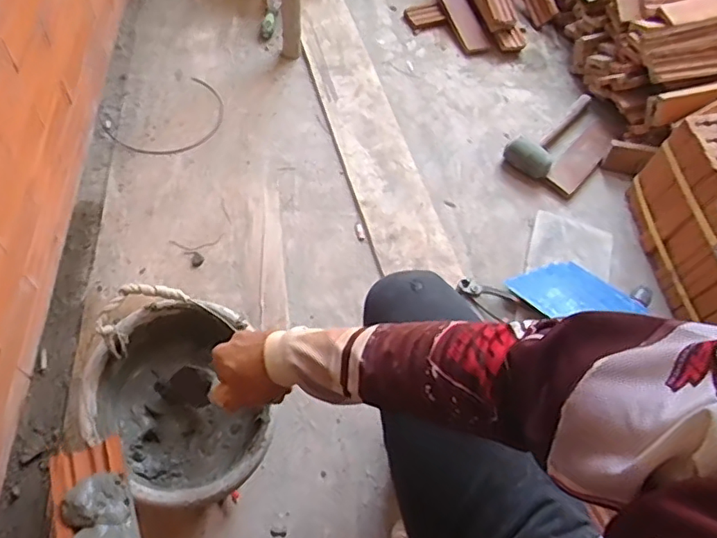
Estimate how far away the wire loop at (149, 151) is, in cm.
116.5
